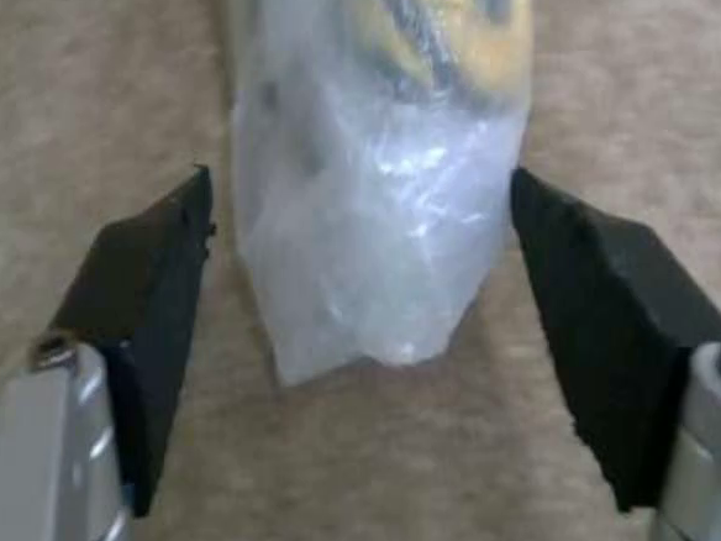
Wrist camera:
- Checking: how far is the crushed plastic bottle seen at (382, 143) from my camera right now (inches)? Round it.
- 5 inches
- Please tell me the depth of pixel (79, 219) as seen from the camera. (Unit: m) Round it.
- 0.15 meters
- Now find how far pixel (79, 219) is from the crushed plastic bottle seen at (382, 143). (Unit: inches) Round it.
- 3 inches
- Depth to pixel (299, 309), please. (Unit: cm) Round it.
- 13 centimeters
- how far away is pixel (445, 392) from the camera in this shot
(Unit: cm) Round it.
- 14 centimeters
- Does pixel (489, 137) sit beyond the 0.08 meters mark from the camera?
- yes
